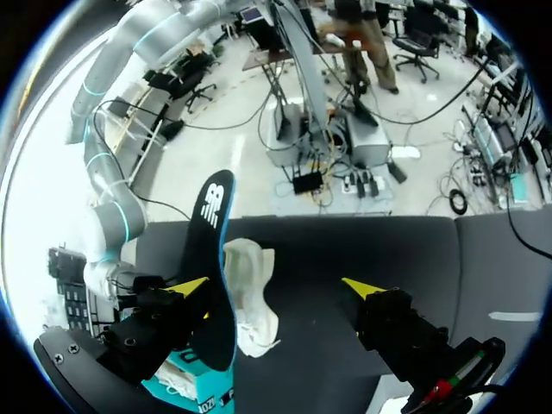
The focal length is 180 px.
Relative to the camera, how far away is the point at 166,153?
7.320 ft

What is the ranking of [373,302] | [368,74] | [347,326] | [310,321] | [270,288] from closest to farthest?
[373,302]
[347,326]
[310,321]
[270,288]
[368,74]

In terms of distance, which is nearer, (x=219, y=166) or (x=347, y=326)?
(x=347, y=326)

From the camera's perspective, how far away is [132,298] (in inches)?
6.49

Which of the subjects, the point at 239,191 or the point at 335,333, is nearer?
the point at 335,333

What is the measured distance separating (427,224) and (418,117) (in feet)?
4.892

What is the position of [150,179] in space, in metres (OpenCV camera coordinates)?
(-1.873, -0.474, 2.211)

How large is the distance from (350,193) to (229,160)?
1.161 meters

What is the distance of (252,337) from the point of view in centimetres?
30.9

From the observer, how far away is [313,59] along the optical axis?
568 mm

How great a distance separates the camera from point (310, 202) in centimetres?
113.3

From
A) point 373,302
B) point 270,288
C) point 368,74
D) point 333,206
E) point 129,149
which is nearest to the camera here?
point 373,302

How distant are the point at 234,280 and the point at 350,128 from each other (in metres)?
1.019

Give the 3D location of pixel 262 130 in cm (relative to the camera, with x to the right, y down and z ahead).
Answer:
(-13.4, -78.3, 163.6)

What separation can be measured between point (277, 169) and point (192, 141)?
4.796 ft

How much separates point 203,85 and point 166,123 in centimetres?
98.7

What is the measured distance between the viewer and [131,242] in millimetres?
2063

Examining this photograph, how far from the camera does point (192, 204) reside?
5.588 feet

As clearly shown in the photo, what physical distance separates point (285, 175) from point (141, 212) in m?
1.020

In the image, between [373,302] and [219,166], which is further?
[219,166]

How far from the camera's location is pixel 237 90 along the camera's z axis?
2.097m

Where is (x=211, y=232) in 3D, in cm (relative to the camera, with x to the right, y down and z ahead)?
(-7.3, 2.3, 19.6)

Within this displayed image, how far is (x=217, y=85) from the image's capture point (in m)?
2.401
